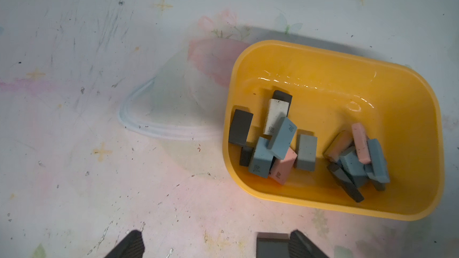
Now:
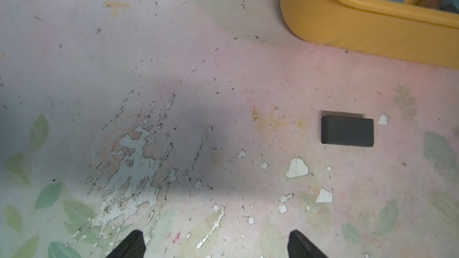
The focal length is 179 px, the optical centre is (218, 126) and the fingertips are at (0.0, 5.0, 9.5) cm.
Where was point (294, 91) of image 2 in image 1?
[236, 217]
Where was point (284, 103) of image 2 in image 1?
[228, 227]
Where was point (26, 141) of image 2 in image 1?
out of view
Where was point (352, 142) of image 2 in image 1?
out of view
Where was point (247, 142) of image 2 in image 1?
out of view
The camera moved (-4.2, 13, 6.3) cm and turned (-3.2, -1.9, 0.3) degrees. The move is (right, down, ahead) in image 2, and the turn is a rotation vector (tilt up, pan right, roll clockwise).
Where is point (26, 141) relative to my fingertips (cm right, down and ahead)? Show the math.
In image 1: out of view, so can't triangulate
Estimated depth ≈ 16.0 cm
Right of the camera = (x - centre x) · depth / focal length = (26 - 218) · 16.0 / 179 = -17.2 cm
Down from the camera = (y - centre y) · depth / focal length = (141 - 126) · 16.0 / 179 = 1.3 cm
Offset = (right, down, depth) - fingertips = (-17.2, 1.3, 16.0) - (0.0, 5.0, 9.5) = (-17.2, -3.7, 6.5) cm
If I closed now, would that point be between the fingertips? no
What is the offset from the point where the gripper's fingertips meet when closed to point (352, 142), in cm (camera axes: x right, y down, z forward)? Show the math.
In image 1: out of view, so can't triangulate
Estimated depth ≈ 16.5 cm
Right of the camera ≈ 12.4 cm
Down from the camera ≈ 1.3 cm
Offset = (right, down, depth) - fingertips = (12.4, 1.3, 16.5) - (0.0, 5.0, 9.5) = (12.4, -3.7, 7.0) cm
If I closed now, would that point be between the fingertips? no
